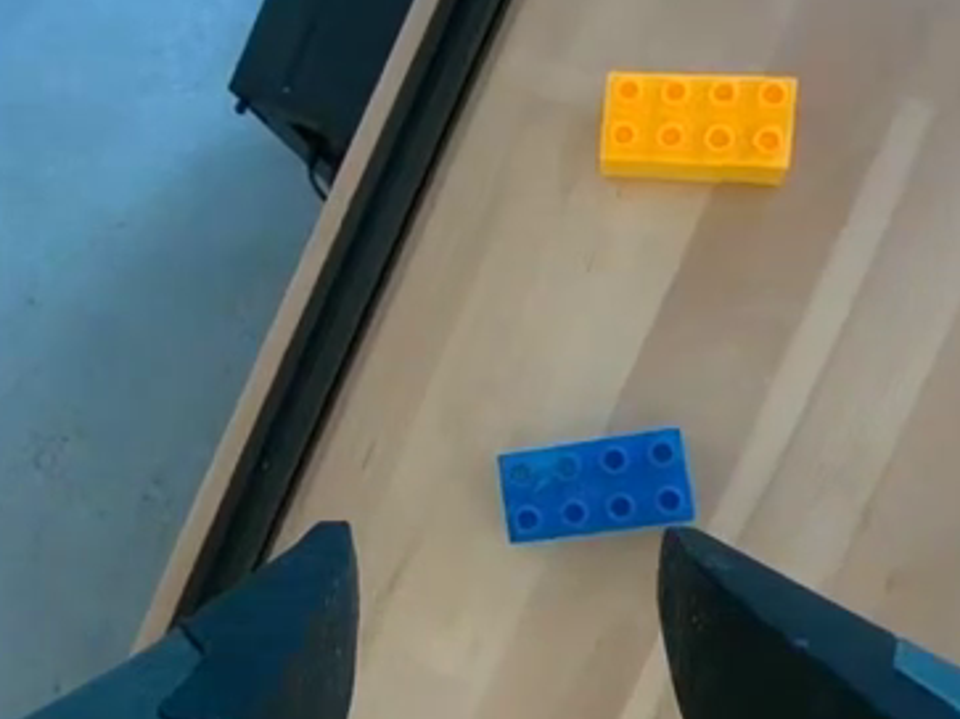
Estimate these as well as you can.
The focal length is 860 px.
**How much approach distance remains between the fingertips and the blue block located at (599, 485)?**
0.175 m

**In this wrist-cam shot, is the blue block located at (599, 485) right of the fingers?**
yep

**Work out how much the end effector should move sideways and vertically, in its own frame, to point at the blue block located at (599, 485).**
0.047 m to the right; 0.067 m down

